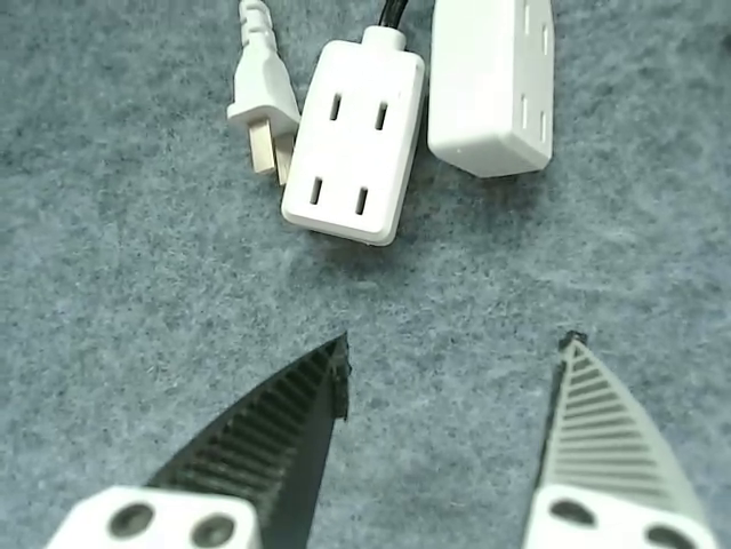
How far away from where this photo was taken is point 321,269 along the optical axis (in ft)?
0.500

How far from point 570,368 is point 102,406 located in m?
0.142

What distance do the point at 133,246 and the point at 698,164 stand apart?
0.163m

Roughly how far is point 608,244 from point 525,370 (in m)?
0.040

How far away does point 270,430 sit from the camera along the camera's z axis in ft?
0.315

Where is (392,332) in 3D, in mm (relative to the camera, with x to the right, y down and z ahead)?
(8, 17, 149)

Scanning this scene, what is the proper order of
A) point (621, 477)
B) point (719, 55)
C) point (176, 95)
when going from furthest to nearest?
1. point (176, 95)
2. point (719, 55)
3. point (621, 477)

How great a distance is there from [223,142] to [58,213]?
0.199 feet

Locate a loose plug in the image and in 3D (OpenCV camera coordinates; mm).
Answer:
(265, 108), at (-25, -43, 133)

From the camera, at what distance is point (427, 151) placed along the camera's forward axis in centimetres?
14.6

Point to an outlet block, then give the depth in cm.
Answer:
(351, 144), 13.0 cm

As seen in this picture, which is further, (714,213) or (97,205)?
(97,205)

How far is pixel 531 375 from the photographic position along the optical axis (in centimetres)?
14.2

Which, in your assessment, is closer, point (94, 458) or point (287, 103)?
point (287, 103)

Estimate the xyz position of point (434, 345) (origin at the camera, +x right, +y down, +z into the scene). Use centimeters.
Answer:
(2.0, 2.0, 14.7)

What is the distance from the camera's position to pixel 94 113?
165 millimetres

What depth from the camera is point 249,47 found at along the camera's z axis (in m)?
0.142

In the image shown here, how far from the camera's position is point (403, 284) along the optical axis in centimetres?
14.8

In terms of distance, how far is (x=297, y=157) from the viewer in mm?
132
